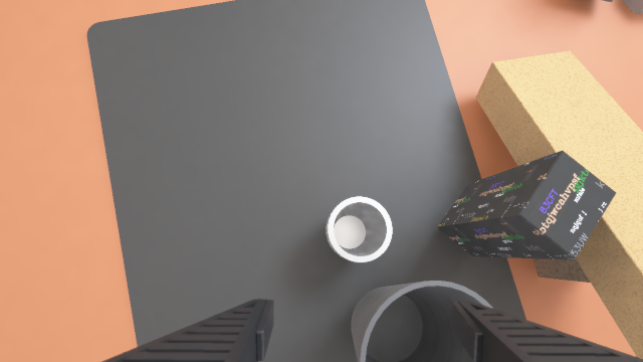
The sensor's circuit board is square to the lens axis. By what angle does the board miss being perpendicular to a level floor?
Approximately 78 deg.
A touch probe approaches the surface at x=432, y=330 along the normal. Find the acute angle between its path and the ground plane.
Approximately 7 deg.
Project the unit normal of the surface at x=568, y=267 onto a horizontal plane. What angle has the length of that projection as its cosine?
Approximately 0 deg.
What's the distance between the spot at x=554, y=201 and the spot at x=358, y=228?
Approximately 0.151 metres.
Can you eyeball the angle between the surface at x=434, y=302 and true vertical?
Approximately 7 deg.
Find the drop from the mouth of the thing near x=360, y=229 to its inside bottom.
Approximately 0.048 metres.
